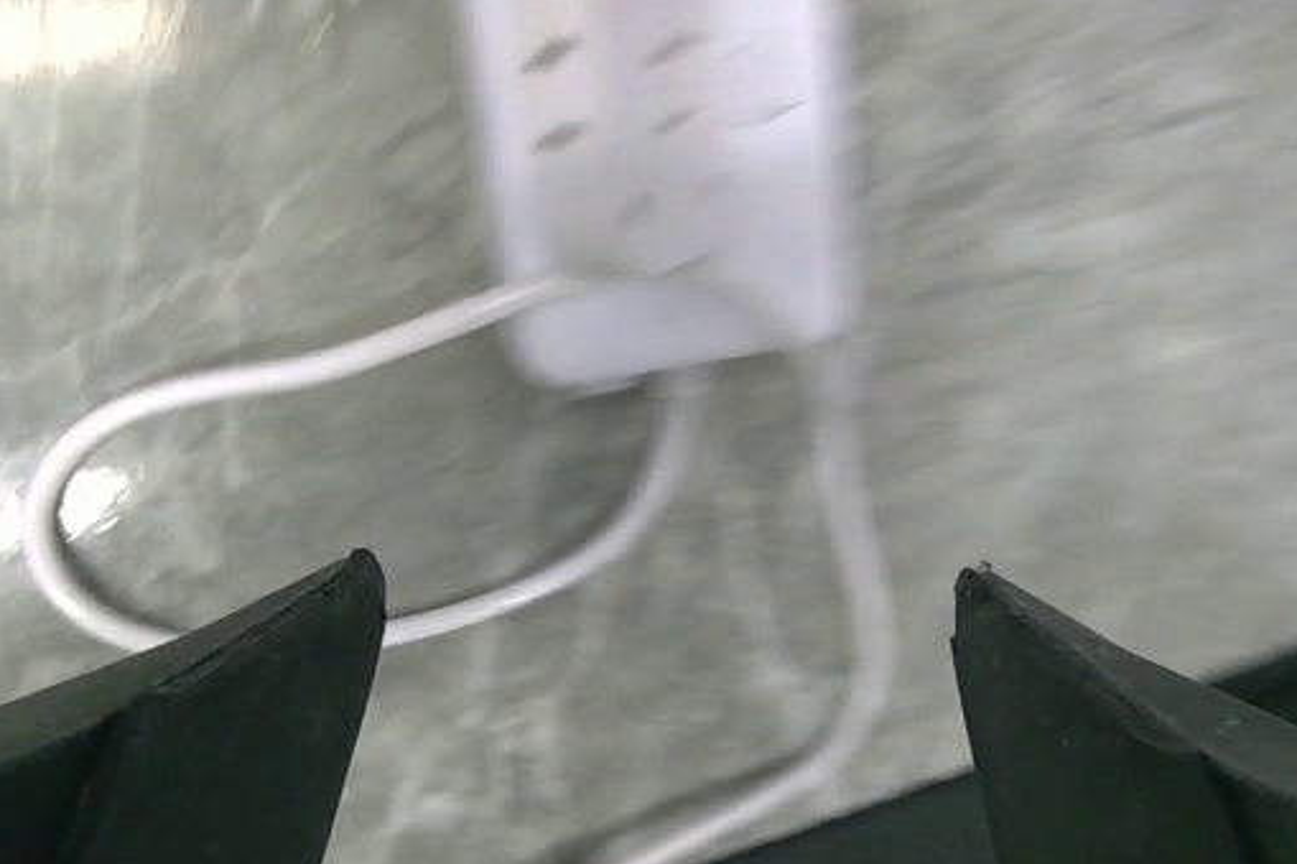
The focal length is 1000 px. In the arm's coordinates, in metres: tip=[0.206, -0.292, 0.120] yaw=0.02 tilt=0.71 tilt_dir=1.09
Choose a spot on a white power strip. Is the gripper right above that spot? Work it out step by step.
White power strip: at (653, 1)
Where the gripper would land: (513, 424)
Gap right in the image ~ 0.028 m
Gap up in the image ~ 0.095 m
Image right, in the arm's axes = (cos(yaw), sin(yaw)) = (cos(0.02), sin(0.02)) = (1.000, 0.020)
Image up, in the arm's axes = (-sin(yaw), cos(yaw)) = (-0.020, 1.000)
Move = gap right * image right + gap up * image up = 0.028 * (1.000, 0.020) + 0.095 * (-0.020, 1.000) = (0.026, 0.096) m
New position = tip + move = (0.206, -0.292) + (0.026, 0.096) = (0.232, -0.196) m
Length of the move = sqrt(0.026**2 + 0.096**2) = 0.099 m
Lined up (within 0.02 m)? 0.099 >= 0.02, so no
